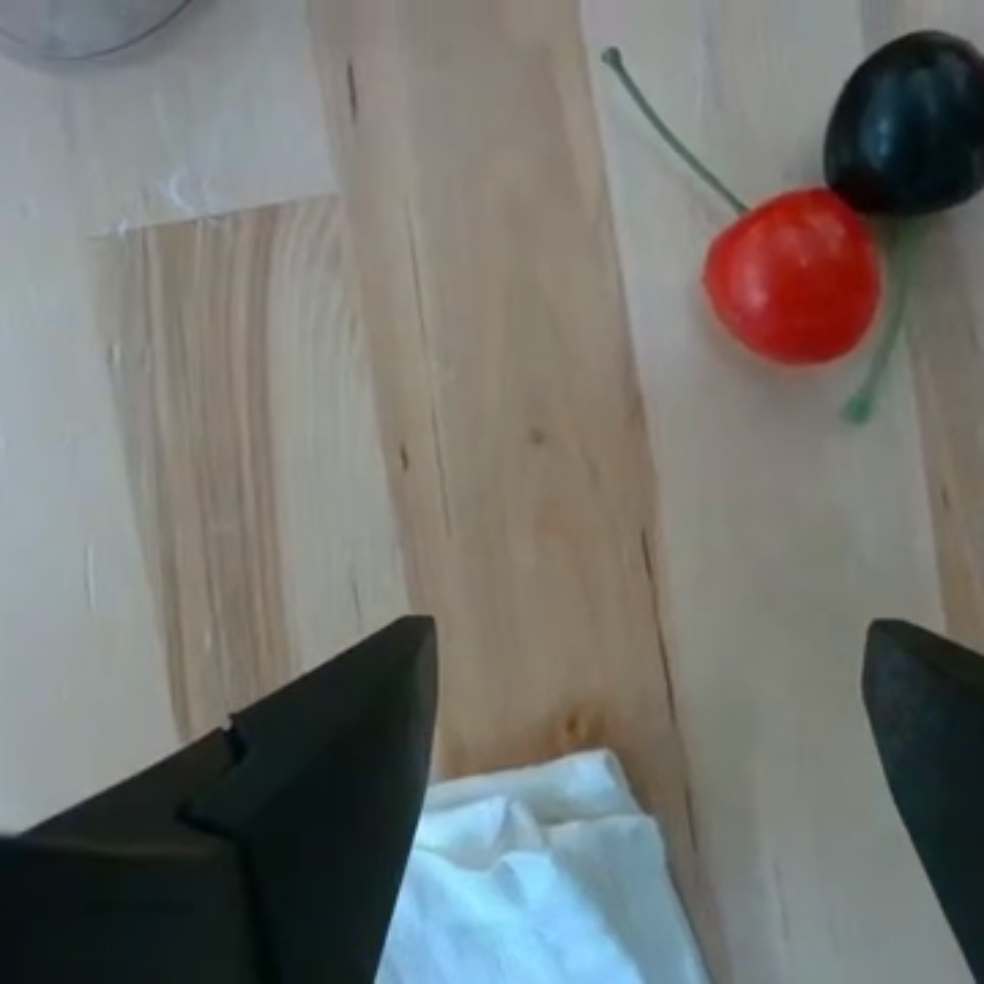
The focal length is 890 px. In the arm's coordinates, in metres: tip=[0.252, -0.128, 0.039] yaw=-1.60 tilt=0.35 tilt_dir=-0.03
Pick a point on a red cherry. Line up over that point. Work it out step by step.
Red cherry: at (791, 274)
Spot straight below the gripper: (635, 615)
Error right in the image: about 0.022 m
Error up in the image: about 0.052 m
Image right, in the arm's axes = (cos(yaw), sin(yaw)) = (cos(-1.60), sin(-1.60)) = (-0.029, -1.000)
Image up, in the arm's axes = (-sin(yaw), cos(yaw)) = (1.000, -0.029)
Move = error right * image right + error up * image up = 0.022 * (-0.029, -1.000) + 0.052 * (1.000, -0.029) = (0.051, -0.024) m
Target = tip + move = (0.252, -0.128) + (0.051, -0.024) = (0.303, -0.152) m
Length of the move = sqrt(0.051^2 + (-0.024)^2) = 0.056 m
Lined up already (within 0.02 m)? 0.056 >= 0.02, so no
